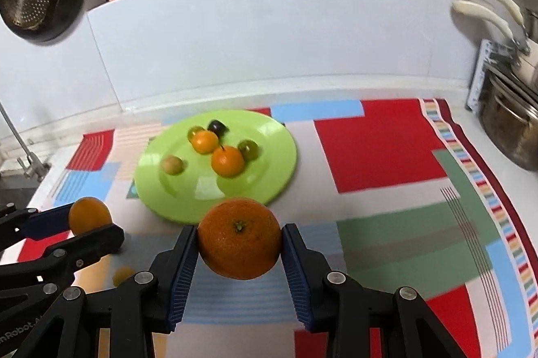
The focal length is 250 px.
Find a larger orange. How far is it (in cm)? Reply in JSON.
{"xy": [240, 238], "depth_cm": 10.4}
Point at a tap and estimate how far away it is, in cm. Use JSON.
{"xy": [34, 164], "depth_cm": 40.0}
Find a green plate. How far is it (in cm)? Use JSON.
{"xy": [276, 176], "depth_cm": 29.1}
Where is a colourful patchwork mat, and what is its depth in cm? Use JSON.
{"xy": [377, 143], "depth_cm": 32.6}
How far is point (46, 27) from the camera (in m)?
0.279
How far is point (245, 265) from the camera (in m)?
0.103
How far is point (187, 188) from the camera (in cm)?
31.5
